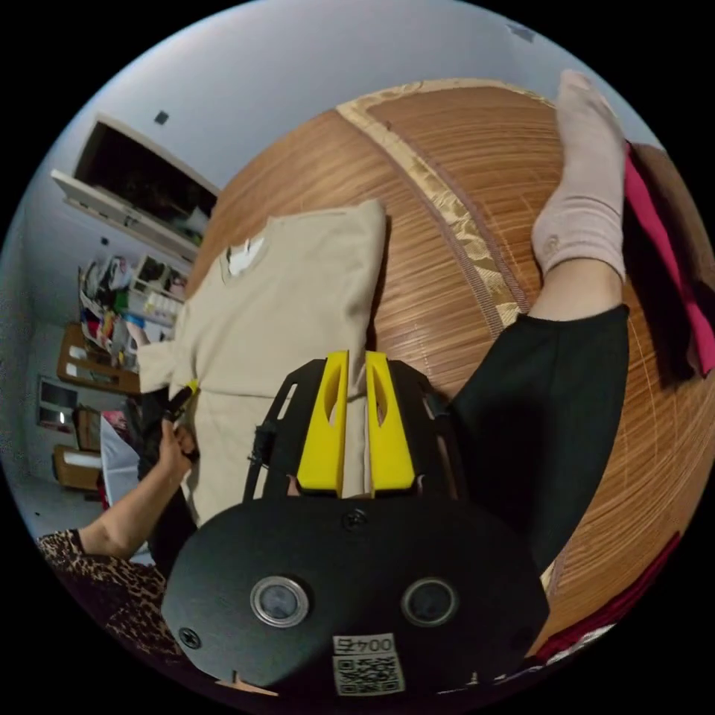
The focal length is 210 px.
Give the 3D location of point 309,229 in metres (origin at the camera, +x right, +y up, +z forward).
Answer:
(-0.092, 0.257, 0.343)

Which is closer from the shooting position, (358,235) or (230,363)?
(358,235)

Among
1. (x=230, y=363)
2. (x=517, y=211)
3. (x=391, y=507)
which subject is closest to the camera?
(x=391, y=507)

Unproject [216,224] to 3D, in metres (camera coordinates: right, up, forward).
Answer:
(-0.611, 0.604, 0.658)

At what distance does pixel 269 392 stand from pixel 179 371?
0.439m

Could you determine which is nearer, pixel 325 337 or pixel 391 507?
pixel 391 507

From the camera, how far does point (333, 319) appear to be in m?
0.274

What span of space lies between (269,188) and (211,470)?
0.826 metres

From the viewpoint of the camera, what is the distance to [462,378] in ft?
0.677

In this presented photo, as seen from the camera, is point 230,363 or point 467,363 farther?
point 230,363

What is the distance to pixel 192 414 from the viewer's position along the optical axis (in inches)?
16.84

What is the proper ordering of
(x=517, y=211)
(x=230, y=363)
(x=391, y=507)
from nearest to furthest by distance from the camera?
(x=391, y=507) → (x=517, y=211) → (x=230, y=363)

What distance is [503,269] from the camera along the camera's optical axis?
0.672 feet

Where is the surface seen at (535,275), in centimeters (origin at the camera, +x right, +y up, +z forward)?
(21.6, 10.9, 18.7)

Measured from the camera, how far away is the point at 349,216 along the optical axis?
0.984 feet

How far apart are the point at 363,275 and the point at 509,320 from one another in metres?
0.186

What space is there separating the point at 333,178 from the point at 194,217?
3224 millimetres

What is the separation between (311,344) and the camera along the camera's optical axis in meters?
0.286

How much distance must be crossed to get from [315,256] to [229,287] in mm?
272

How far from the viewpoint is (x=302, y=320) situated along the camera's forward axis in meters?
0.306

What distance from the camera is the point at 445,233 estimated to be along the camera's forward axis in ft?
0.778

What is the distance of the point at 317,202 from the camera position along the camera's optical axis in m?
0.363

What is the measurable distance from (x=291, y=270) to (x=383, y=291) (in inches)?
7.27
